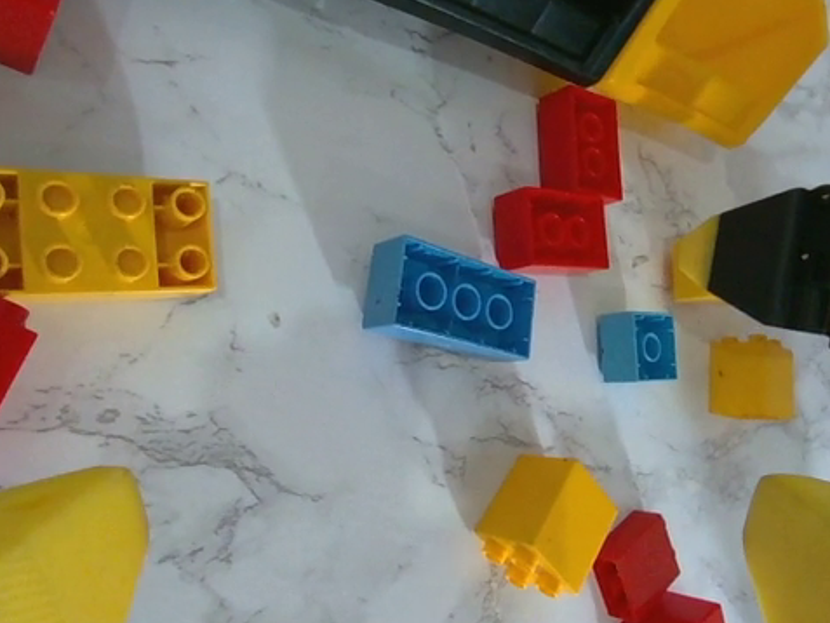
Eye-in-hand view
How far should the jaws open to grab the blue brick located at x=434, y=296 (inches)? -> 1.3 in
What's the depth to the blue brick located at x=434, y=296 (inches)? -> 9.4 in
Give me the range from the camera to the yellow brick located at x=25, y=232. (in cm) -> 16.3 cm
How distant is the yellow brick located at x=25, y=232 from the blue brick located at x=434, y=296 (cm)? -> 12.5 cm
